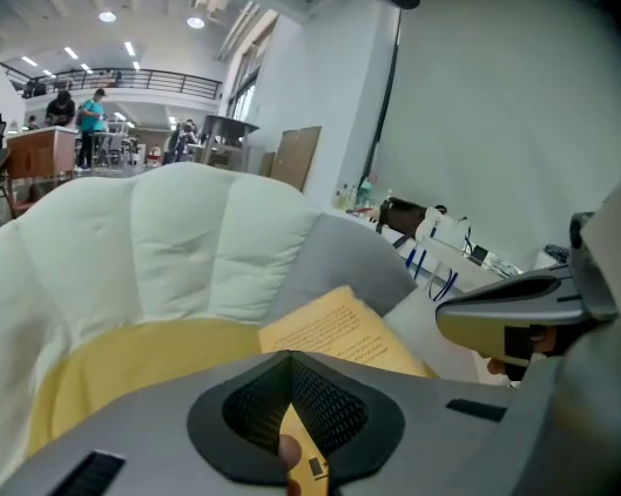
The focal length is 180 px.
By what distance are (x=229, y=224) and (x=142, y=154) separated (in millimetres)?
7229

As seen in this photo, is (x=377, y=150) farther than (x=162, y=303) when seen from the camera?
Yes

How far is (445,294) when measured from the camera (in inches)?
27.29

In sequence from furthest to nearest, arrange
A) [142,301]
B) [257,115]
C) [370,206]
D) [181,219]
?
1. [257,115]
2. [370,206]
3. [181,219]
4. [142,301]

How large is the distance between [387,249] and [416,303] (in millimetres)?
120

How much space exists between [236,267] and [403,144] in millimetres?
1339

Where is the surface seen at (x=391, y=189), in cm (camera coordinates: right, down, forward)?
(57.2, -41.6, 119.6)

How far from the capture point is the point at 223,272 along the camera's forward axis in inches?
13.26

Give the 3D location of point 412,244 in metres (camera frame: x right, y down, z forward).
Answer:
(0.513, -0.024, 0.845)

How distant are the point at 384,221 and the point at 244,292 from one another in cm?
97.3

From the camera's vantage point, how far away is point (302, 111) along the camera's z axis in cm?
150.6

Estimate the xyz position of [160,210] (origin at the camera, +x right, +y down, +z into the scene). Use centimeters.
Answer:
(-30.5, -8.5, 28.9)

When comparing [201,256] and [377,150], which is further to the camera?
[377,150]

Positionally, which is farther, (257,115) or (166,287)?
(257,115)

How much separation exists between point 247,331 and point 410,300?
309 millimetres

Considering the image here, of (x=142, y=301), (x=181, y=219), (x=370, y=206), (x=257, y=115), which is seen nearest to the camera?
(x=142, y=301)

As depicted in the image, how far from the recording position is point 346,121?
113.0 cm

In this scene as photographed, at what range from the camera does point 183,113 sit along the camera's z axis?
180.71 inches

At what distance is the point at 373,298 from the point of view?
304mm

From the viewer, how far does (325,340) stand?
214mm

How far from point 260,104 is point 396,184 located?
244.5 centimetres

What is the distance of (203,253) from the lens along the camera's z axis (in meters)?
0.326

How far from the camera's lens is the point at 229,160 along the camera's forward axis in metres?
2.495
